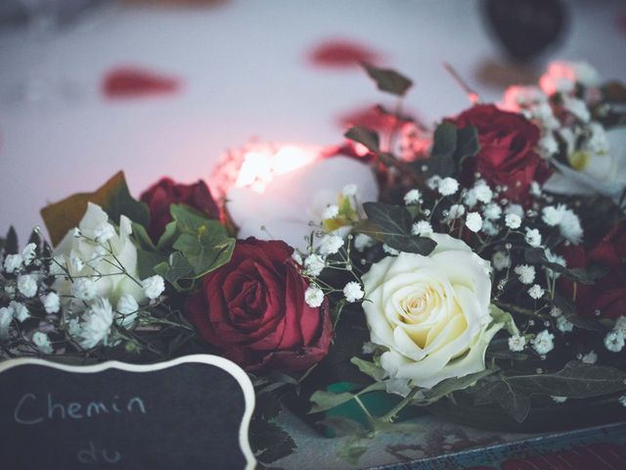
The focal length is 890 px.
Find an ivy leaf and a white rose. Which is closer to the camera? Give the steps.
Ivy leaf: pixel (100, 197), depth ≈ 40.1 cm
White rose: pixel (431, 312), depth ≈ 35.1 cm
Compare the depths: 35.1 < 40.1
Answer: white rose
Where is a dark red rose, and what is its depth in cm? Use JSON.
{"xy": [261, 310], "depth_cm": 34.8}
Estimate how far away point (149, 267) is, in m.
0.37
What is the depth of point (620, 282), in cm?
38.4
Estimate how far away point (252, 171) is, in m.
0.44
